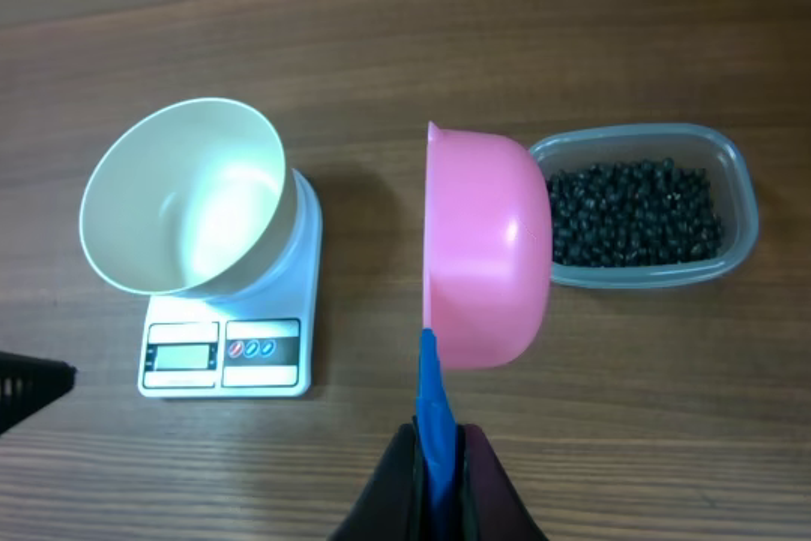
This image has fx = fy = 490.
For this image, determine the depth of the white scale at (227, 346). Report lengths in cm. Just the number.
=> 40.4
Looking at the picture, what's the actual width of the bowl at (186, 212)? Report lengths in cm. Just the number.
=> 16.8
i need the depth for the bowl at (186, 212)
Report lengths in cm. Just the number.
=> 43.3
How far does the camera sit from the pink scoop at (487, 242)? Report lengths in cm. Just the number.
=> 11.2
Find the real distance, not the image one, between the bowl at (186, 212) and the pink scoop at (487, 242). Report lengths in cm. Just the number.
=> 40.3
